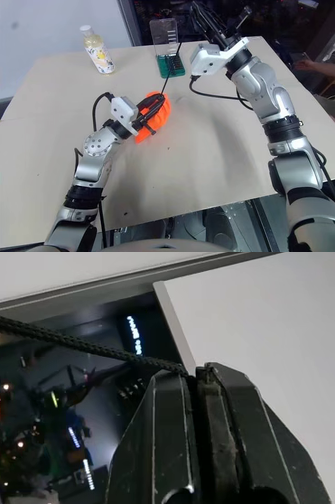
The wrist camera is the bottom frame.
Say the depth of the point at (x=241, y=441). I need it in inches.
2.6
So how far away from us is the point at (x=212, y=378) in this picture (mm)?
85
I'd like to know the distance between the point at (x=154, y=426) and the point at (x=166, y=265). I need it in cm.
72.3
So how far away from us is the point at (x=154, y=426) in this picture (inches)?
2.8
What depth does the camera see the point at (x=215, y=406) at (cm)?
7.6
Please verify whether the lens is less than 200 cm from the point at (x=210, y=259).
Yes
